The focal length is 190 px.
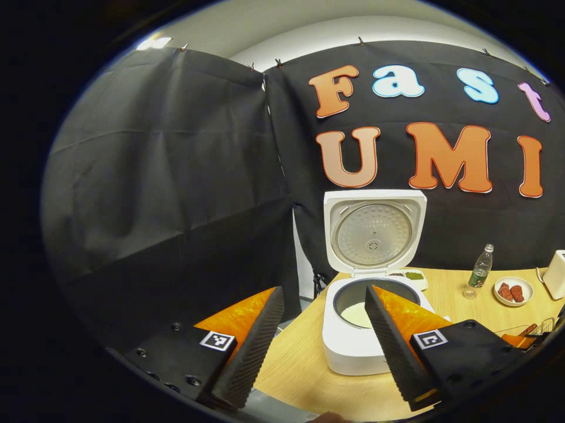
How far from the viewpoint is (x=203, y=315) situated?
0.628 m

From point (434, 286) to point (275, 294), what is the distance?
2.339 ft

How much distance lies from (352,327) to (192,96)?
1.054 meters

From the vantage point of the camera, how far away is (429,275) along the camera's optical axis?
22.36 inches

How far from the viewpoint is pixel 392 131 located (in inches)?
24.88

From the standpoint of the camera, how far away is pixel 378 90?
60.9 centimetres

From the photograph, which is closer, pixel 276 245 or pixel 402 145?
pixel 402 145

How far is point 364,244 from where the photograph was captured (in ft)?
1.432

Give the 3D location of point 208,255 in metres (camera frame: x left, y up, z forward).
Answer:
(0.289, -0.184, 0.668)

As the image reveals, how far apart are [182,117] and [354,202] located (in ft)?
2.398

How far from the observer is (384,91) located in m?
0.593

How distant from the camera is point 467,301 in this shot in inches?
12.71

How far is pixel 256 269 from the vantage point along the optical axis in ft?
2.998

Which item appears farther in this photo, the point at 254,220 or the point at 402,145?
the point at 254,220

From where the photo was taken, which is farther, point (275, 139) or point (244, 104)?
point (275, 139)

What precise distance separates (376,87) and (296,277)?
141.9cm

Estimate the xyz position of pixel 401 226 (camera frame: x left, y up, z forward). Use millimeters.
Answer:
(-281, -40, 382)

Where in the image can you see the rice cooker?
(364,328)
